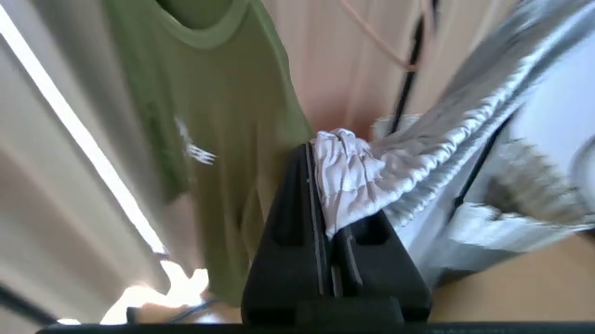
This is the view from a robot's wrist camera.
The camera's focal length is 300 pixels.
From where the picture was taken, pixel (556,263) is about 107 cm away.
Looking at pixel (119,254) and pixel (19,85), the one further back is pixel (119,254).
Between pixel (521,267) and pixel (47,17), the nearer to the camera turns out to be pixel (47,17).
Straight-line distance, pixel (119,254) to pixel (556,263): 143 cm.
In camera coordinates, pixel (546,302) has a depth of 98 cm.
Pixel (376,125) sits 91 cm from the camera.
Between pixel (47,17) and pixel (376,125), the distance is 77 cm.
